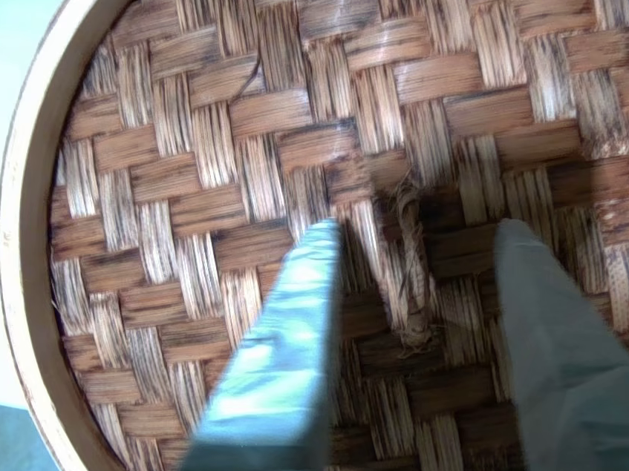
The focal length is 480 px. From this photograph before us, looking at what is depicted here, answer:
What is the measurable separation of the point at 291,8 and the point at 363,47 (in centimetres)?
2.7

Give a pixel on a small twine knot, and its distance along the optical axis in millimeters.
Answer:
(409, 265), 155 millimeters

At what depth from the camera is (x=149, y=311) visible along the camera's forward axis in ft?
0.59

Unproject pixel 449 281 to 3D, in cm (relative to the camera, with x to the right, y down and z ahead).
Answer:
(4.4, 1.5, 15.2)

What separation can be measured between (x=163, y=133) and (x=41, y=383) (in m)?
0.10

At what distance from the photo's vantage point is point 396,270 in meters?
0.16

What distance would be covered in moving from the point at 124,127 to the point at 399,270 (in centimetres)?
10.7

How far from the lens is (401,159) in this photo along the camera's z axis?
0.15 metres

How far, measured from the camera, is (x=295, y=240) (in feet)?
0.53

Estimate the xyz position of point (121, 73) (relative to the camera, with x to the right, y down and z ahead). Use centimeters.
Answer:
(-6.5, -5.5, 17.2)

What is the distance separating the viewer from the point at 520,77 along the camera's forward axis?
142 millimetres

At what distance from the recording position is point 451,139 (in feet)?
0.49

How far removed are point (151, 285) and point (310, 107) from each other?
0.279ft

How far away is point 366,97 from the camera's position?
0.504 ft

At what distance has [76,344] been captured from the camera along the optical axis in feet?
0.62
